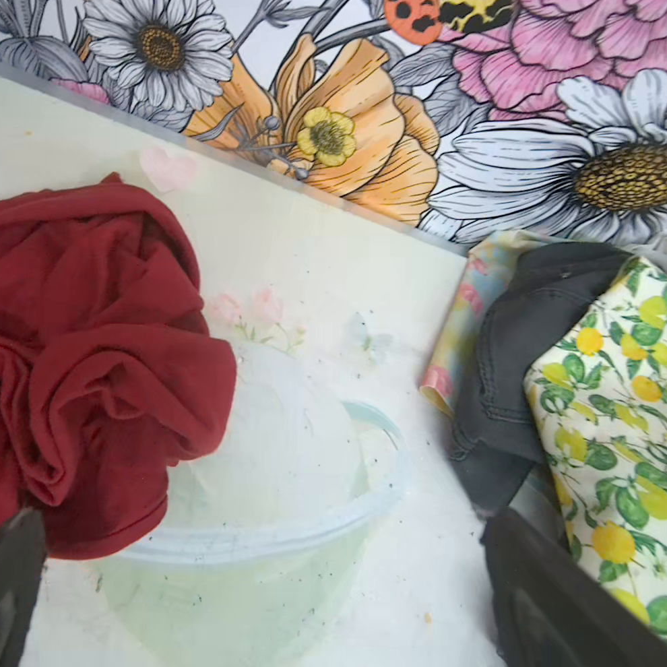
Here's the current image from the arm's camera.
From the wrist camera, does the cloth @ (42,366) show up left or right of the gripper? left
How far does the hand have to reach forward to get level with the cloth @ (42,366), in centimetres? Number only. 10.1
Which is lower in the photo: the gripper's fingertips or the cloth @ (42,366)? the gripper's fingertips
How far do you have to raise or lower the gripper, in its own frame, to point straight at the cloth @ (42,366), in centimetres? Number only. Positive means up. -3.2
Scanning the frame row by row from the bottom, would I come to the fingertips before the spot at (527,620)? no
